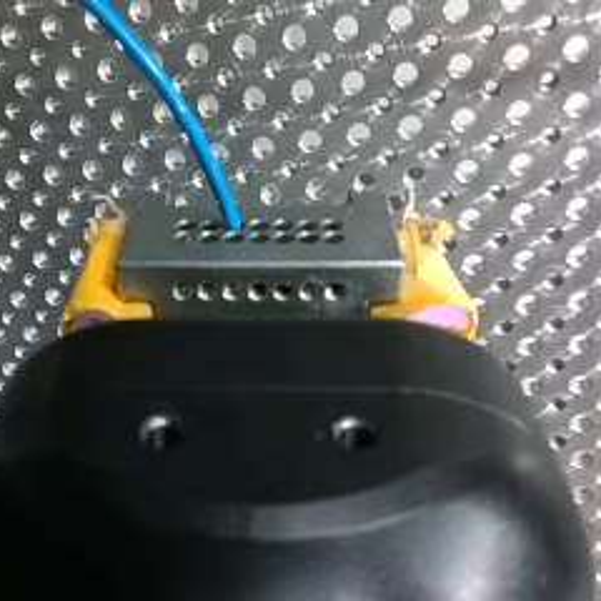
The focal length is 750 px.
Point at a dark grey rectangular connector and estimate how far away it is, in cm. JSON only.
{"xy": [311, 264], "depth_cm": 12.2}
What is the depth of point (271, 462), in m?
0.07
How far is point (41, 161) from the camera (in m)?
0.34
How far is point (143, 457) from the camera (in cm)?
7.4
